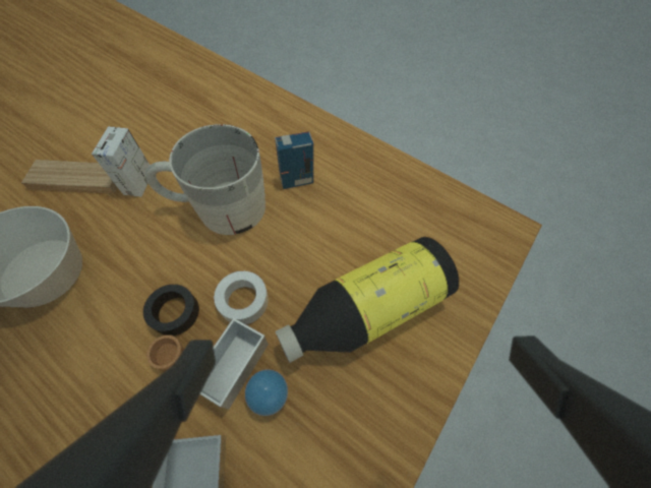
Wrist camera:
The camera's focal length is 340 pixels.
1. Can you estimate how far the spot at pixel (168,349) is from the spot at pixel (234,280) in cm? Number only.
8.9
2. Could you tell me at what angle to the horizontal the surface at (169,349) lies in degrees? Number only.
1
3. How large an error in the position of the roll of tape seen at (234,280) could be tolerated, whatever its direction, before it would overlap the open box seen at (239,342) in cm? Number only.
0.3
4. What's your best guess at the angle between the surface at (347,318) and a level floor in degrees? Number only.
22
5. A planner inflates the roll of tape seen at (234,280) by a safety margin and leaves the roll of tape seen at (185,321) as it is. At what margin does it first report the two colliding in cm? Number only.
2.0
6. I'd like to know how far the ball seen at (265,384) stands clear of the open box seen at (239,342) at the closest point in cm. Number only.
0.6
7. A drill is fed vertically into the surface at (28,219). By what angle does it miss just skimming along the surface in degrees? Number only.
16
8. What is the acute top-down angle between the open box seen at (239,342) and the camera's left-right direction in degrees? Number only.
62
